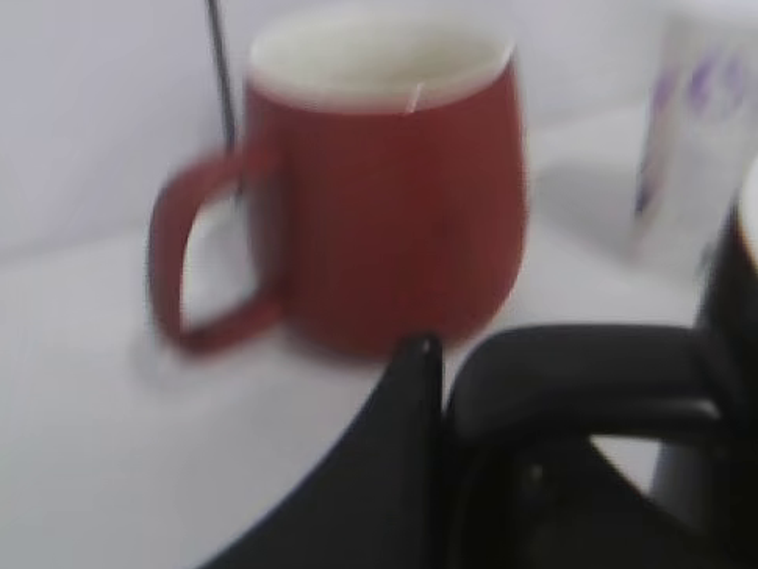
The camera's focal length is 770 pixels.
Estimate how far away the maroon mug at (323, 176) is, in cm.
21.8
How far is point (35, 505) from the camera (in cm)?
19.1
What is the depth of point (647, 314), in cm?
25.0
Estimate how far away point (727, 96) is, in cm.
23.2
